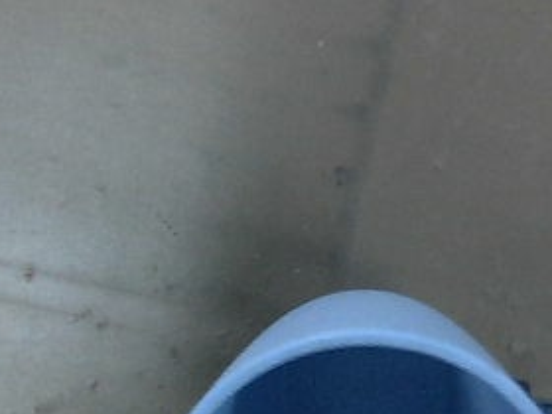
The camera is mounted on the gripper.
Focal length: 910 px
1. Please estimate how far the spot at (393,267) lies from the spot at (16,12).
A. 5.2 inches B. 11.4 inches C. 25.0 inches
A. 5.2 inches
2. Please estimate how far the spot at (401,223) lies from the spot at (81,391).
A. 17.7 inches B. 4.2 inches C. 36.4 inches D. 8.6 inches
B. 4.2 inches
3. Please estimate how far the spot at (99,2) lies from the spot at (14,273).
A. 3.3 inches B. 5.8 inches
A. 3.3 inches
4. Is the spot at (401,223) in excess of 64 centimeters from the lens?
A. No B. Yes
A. No
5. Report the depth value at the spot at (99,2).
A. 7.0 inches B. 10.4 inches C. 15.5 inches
B. 10.4 inches
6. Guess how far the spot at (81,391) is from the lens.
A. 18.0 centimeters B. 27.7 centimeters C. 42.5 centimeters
B. 27.7 centimeters
